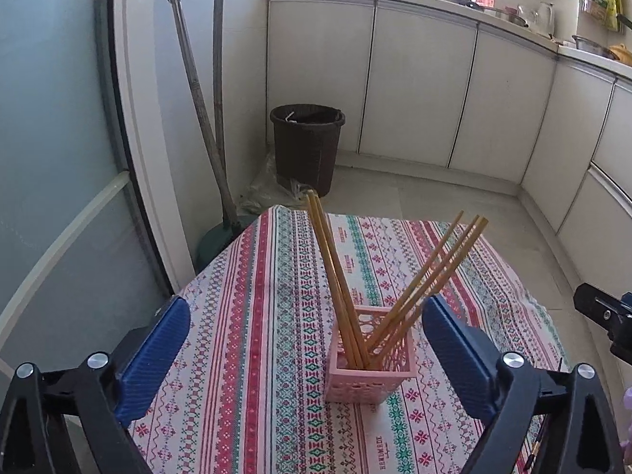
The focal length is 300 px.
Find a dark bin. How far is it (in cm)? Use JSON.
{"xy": [306, 130], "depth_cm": 91.2}
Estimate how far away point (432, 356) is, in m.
0.337
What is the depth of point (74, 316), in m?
0.224
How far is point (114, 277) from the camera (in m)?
0.301
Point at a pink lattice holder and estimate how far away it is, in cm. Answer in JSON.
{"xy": [346, 385], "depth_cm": 24.9}
